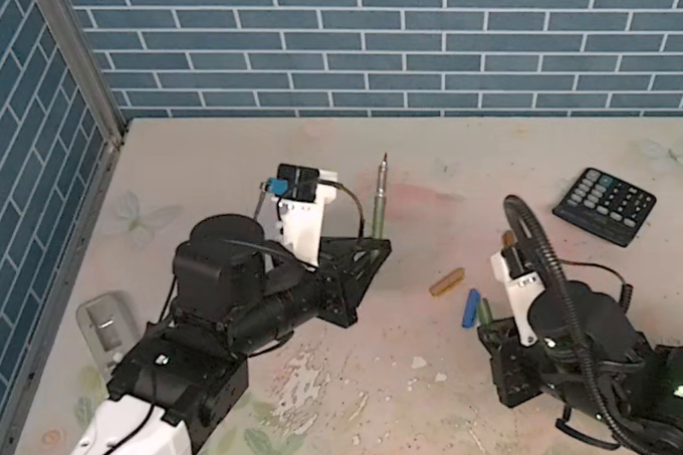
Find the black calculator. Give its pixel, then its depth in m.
(612, 208), 1.099 m
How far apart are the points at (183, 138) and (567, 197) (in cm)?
63.6
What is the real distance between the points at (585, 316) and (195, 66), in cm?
85.3
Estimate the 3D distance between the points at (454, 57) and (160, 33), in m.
0.453
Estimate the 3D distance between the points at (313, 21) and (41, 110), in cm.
41.0
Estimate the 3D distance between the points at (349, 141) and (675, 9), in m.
0.548
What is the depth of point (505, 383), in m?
0.670
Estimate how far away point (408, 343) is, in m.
0.991
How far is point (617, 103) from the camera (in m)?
1.239
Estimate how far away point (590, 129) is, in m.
1.242
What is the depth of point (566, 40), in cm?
114.2
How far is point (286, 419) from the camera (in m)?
0.916
